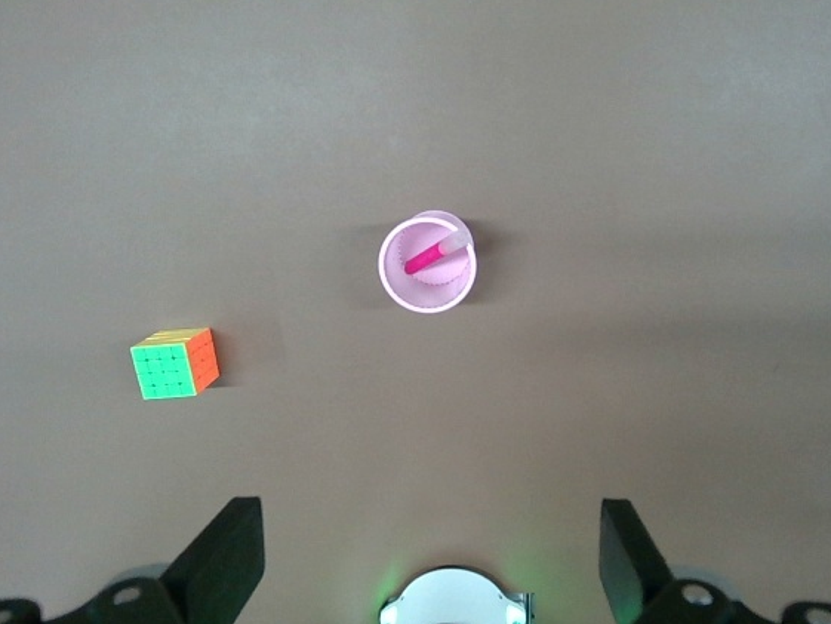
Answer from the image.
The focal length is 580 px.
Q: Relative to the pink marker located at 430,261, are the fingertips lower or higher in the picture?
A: lower
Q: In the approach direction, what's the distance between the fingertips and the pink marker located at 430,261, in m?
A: ~0.441 metres
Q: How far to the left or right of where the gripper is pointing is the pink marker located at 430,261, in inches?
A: 1.2 inches to the left
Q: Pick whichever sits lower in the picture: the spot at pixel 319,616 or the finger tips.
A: the spot at pixel 319,616
